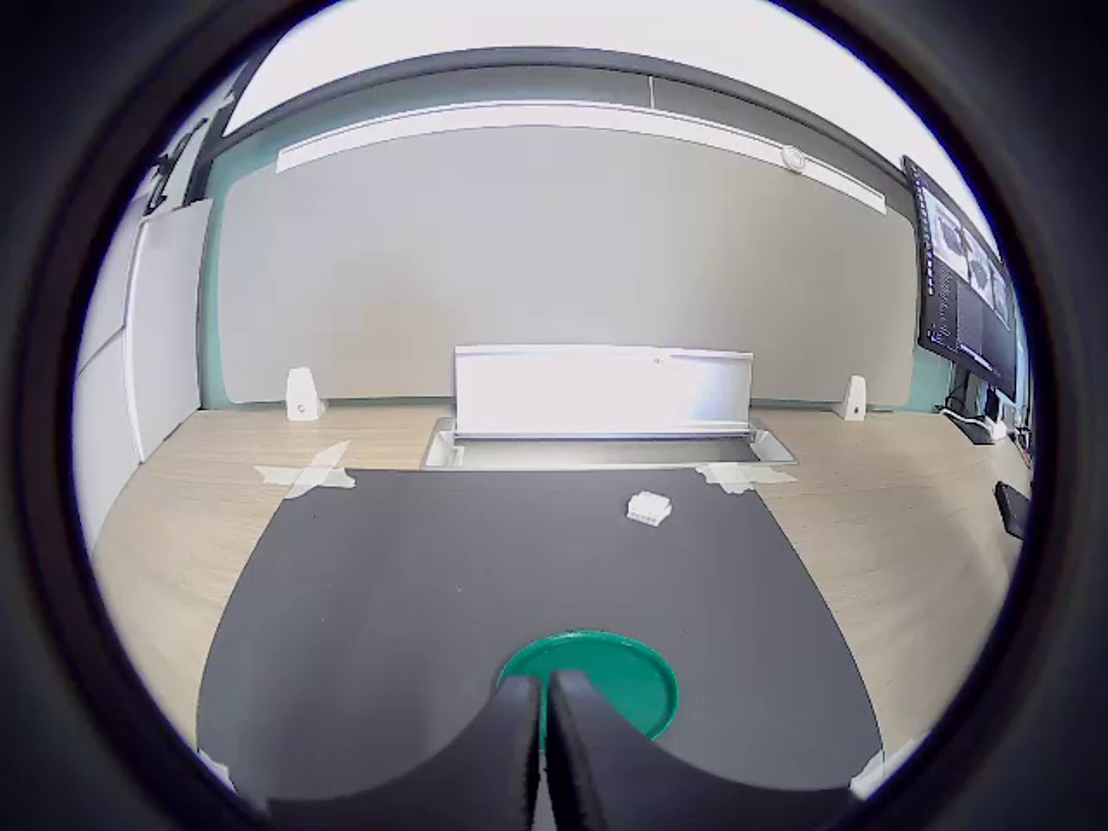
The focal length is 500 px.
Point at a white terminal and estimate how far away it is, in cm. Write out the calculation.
Location: (651, 508)
Edge pixels: (629, 502), (669, 514)
Span in pixels = √((669 - 629)² + (514 - 502)²) = 42 px
Actual span ≈ 3.0 cm
Distance = focal length × actual span / span in pixels = 500 × 3.0 / 42 = 35.7 cm
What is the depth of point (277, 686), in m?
0.167
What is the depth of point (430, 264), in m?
0.441
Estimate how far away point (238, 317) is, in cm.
43.9
